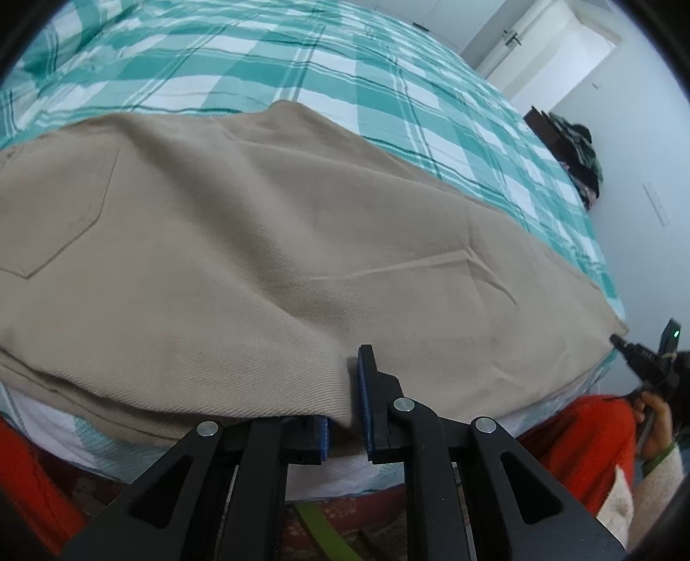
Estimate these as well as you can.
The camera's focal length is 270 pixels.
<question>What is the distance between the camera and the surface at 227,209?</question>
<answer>around 0.132 m</answer>
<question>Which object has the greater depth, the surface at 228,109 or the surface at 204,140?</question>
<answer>the surface at 228,109</answer>
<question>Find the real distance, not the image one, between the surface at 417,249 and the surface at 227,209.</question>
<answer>around 0.123 m</answer>
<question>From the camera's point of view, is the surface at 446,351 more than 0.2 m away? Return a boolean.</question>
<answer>false</answer>
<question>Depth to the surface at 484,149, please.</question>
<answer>around 0.381 m</answer>
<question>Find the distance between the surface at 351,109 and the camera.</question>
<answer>around 0.271 m</answer>
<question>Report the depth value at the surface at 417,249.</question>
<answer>around 0.175 m</answer>
